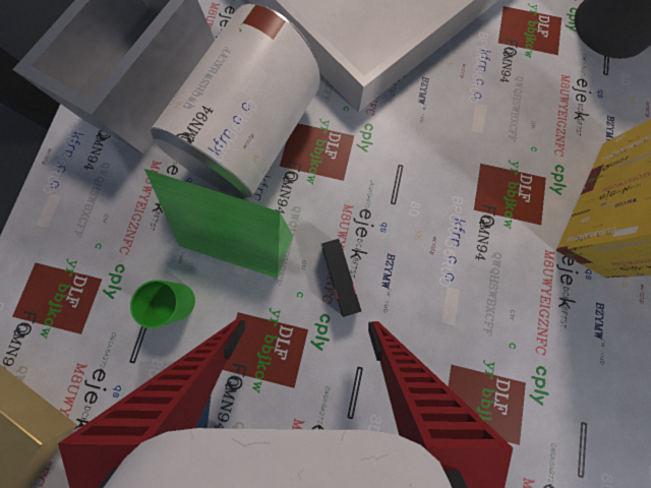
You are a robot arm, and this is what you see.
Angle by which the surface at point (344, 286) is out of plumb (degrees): 90 deg
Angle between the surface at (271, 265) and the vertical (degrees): 29 deg
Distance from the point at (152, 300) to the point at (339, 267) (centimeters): 14.2 centimetres
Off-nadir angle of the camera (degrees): 10 deg
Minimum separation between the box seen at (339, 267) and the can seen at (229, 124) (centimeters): 6.1 centimetres
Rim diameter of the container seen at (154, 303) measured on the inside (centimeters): 3.0 centimetres
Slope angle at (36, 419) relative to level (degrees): 90 deg
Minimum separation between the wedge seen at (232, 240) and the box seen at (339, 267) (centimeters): 2.5 centimetres
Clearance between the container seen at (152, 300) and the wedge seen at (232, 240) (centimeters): 2.7 centimetres
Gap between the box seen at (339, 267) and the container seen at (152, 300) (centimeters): 10.4 centimetres
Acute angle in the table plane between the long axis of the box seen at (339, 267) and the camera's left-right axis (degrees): 74 deg
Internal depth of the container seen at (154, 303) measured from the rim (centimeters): 2.2 centimetres
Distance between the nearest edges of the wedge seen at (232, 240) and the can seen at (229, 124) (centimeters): 1.1 centimetres
